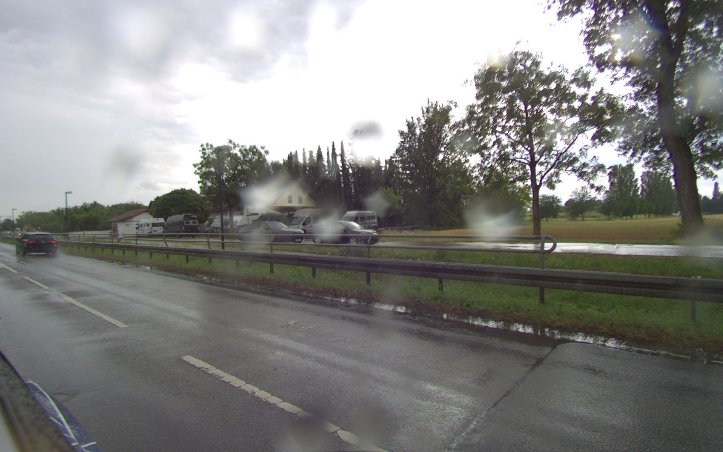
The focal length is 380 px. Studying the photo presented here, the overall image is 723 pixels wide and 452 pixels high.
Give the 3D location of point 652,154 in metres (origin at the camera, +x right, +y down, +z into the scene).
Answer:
(16.54, -3.80, 20.99)

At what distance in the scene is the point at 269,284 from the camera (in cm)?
1001

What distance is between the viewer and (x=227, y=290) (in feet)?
42.1

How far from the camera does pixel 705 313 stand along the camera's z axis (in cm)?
594

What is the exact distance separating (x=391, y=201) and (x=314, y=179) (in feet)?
98.3

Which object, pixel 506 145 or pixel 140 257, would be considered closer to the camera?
pixel 140 257

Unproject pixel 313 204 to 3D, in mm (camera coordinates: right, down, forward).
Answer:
(-6930, -3187, 62089)

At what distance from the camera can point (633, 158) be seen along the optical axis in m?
21.0

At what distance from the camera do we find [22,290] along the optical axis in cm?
972

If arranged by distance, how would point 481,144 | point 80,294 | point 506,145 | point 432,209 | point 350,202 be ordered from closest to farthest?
point 80,294
point 481,144
point 506,145
point 432,209
point 350,202

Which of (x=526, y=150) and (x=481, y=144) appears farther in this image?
(x=526, y=150)

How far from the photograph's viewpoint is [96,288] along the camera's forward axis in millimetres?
9719

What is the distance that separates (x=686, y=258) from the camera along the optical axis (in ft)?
37.1

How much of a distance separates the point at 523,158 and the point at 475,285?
17.3 m

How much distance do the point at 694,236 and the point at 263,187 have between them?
33656 mm

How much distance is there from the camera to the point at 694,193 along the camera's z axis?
59.4ft

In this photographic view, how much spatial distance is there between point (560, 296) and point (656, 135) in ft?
54.9

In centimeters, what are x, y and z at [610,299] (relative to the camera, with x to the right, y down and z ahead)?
(482, 138, 711)

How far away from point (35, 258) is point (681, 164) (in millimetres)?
34326

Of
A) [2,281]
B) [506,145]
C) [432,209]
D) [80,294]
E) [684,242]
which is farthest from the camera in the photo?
[432,209]

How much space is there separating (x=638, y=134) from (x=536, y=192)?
5.47 metres

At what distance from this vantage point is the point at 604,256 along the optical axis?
1274 cm

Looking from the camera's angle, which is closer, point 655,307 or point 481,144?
point 655,307
